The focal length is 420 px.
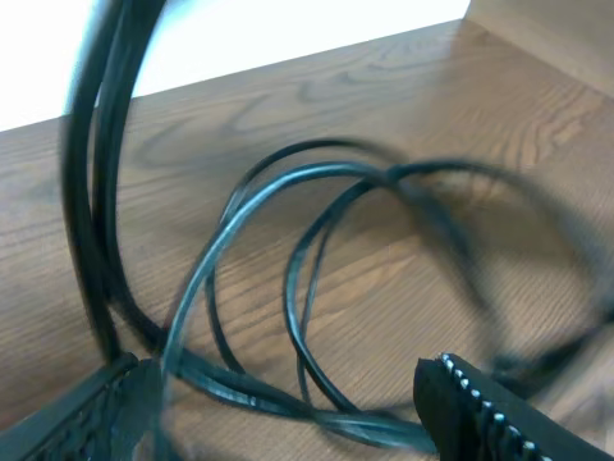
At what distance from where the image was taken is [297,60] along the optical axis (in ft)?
2.044

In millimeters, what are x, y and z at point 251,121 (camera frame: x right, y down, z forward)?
(-68, -131, 497)

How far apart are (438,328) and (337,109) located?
0.322 meters

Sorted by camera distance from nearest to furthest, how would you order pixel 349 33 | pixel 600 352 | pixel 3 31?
pixel 3 31 < pixel 600 352 < pixel 349 33

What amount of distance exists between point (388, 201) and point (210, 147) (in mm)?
201

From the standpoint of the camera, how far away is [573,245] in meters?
0.470

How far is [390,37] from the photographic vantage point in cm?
75.4

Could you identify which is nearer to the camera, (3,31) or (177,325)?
(177,325)

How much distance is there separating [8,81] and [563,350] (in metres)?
0.562

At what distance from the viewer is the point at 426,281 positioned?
389 mm

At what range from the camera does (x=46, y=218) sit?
0.343 metres

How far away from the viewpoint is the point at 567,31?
78.6cm

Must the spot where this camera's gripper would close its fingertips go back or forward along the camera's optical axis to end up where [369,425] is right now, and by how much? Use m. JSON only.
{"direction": "forward", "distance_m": 0.194}

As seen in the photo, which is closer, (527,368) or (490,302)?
(527,368)

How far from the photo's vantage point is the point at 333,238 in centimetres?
39.8

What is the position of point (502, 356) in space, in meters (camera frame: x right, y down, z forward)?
(0.163, 0.105, 0.353)

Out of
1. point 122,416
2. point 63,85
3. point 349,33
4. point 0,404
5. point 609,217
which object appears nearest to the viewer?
point 122,416

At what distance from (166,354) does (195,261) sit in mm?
84

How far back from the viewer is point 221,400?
0.913 ft

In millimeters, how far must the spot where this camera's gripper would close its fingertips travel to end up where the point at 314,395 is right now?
217

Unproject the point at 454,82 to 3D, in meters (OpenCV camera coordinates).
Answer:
(0.239, -0.240, 0.682)

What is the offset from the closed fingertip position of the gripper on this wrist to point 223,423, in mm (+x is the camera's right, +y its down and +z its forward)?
(-50, 93, 174)

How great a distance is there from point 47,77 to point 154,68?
0.378 feet

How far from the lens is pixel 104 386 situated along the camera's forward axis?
0.077 metres

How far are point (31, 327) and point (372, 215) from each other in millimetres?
312

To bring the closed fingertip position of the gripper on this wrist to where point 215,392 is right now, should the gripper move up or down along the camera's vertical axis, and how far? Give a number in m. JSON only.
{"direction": "down", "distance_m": 0.077}

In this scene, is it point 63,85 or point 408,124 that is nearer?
point 63,85
